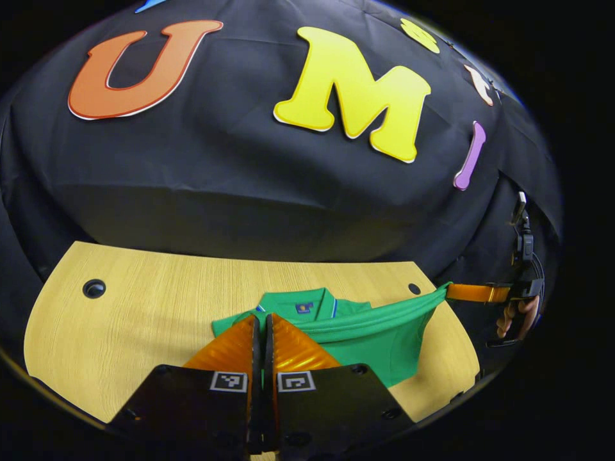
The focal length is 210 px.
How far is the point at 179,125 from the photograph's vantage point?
0.247 meters

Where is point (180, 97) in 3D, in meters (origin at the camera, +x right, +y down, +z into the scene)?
(-0.190, -0.254, 0.219)

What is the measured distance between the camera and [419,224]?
574 millimetres

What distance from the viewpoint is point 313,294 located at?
41.6 centimetres

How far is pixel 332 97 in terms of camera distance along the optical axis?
0.302 m

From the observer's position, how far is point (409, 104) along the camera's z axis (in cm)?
34.2

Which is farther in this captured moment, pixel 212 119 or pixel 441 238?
pixel 441 238

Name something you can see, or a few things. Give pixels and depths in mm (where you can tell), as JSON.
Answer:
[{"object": "wooden table", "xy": [139, 319], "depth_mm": 218}, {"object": "green polo shirt", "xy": [371, 336]}]

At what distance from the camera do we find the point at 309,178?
377mm

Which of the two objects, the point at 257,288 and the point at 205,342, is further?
the point at 257,288

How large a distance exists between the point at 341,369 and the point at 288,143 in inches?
14.08

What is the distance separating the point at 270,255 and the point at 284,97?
38.0cm

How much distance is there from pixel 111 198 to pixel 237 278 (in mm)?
328

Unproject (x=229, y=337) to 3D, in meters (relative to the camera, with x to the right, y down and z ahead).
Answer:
(-0.043, 0.072, 0.099)

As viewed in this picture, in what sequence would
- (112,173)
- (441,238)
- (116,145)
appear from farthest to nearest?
1. (441,238)
2. (112,173)
3. (116,145)

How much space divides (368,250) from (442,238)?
389mm

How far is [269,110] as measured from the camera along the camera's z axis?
288 millimetres

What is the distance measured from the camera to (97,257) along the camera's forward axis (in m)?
0.262
